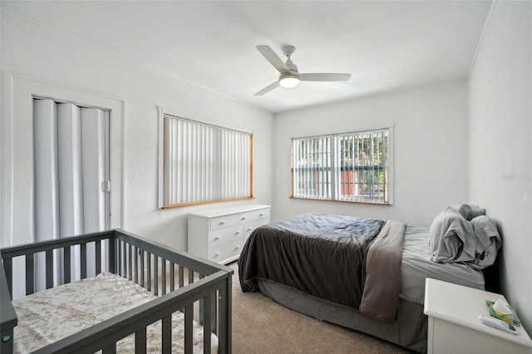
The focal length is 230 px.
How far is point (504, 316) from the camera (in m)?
1.172
